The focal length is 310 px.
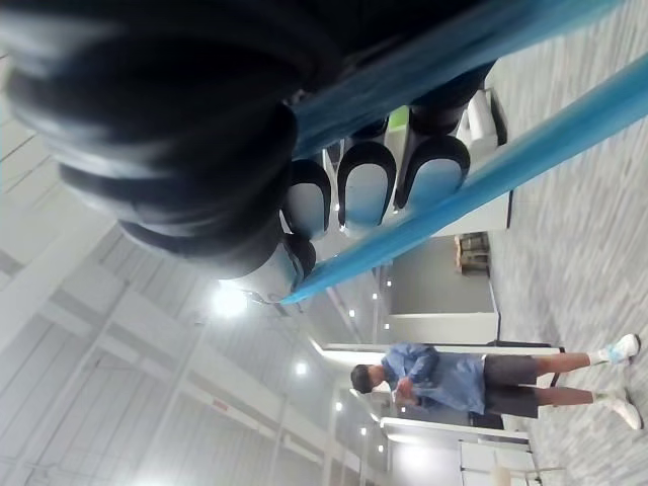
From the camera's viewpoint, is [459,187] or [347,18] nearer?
[347,18]

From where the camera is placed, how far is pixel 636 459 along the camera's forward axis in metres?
1.598

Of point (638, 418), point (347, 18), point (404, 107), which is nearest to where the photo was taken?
point (347, 18)

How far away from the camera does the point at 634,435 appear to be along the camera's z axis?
5.351 ft

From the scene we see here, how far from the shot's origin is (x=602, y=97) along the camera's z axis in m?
0.099

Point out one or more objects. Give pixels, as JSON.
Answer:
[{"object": "person", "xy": [447, 380]}]

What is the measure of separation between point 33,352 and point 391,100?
7.825ft

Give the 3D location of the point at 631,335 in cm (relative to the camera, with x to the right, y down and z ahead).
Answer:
(171.1, 44.9, 163.8)

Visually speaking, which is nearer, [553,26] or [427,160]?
[553,26]

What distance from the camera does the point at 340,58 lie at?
6.2cm

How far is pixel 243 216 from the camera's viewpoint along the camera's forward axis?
2.82 inches

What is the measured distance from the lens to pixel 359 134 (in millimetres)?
103

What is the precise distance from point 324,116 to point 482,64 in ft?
0.139

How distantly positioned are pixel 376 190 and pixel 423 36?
4.8 cm

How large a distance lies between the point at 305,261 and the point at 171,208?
6.5cm

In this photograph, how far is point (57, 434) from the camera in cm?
170.8

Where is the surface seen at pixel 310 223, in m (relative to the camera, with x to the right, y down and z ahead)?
(-0.002, -0.011, 0.112)

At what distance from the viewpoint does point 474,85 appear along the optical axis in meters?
0.088
